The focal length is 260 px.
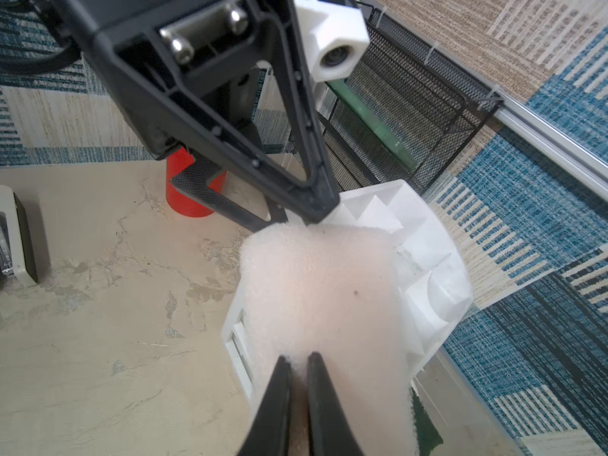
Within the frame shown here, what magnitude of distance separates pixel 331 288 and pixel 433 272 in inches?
10.57

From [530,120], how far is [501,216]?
0.158 meters

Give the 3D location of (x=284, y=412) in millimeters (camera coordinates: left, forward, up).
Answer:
(5, 68, -45)

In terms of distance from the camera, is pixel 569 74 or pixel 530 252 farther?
pixel 530 252

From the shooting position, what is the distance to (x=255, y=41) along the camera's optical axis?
96 millimetres

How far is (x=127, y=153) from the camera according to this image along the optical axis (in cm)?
57.3

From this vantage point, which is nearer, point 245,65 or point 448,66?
point 245,65

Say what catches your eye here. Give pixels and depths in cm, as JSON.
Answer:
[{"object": "drawer", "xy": [440, 300], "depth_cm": 31.5}, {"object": "pale sponge", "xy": [318, 292], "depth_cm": 11.3}]

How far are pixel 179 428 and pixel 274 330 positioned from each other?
32.7 centimetres

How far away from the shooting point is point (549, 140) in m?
0.381

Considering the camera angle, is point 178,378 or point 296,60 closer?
point 296,60

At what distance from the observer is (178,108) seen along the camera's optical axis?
0.275 ft

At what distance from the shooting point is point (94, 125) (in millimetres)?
506

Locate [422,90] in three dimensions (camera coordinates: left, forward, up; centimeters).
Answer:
(-23.2, 50.5, 25.3)

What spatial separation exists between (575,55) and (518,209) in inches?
8.46

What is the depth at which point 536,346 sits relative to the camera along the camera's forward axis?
0.471 metres

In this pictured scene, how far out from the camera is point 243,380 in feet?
1.241

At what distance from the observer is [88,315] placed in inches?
13.92
